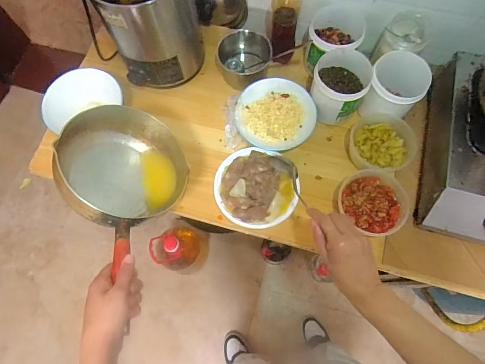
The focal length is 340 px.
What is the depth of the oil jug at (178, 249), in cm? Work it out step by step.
Edges: (148, 248), (209, 248)
Physical size ≈ 21.9 cm
Apparent size = 209 - 148 = 61 px
Distance from the camera = focal length × physical size / apparent size = 340 × 21.9 / 61 = 122.1 cm
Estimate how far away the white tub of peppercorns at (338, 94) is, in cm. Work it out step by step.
Edges: (337, 48), (337, 124)
Physical size ≈ 15.8 cm
Apparent size = 124 - 48 = 76 px
Distance from the camera = focal length × physical size / apparent size = 340 × 15.8 / 76 = 70.7 cm
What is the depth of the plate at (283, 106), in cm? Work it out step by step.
Edges: (234, 113), (317, 113)
Physical size ≈ 17.9 cm
Apparent size = 317 - 234 = 83 px
Distance from the camera = focal length × physical size / apparent size = 340 × 17.9 / 83 = 73.3 cm
